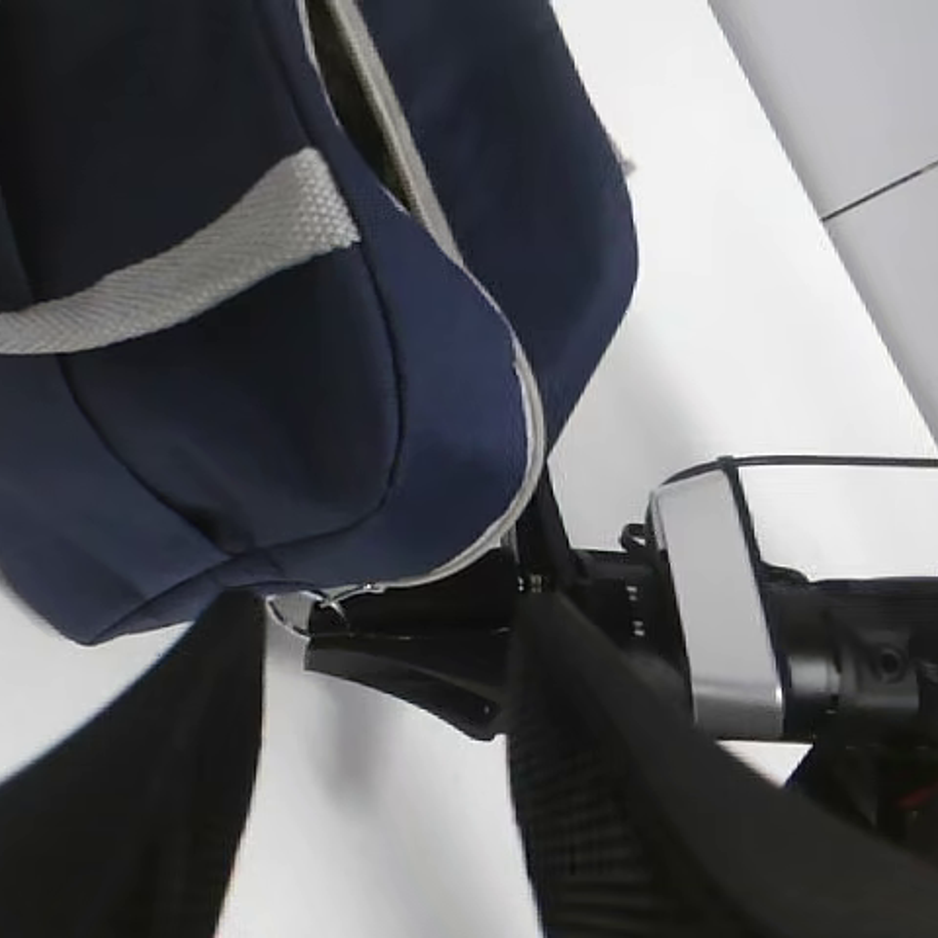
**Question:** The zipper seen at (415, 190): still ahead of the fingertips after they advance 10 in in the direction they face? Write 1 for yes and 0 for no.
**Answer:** 0

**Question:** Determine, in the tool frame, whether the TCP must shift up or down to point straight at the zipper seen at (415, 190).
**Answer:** up

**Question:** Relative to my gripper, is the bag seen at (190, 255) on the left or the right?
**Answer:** left

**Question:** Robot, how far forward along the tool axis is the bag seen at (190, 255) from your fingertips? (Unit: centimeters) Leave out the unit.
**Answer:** 10

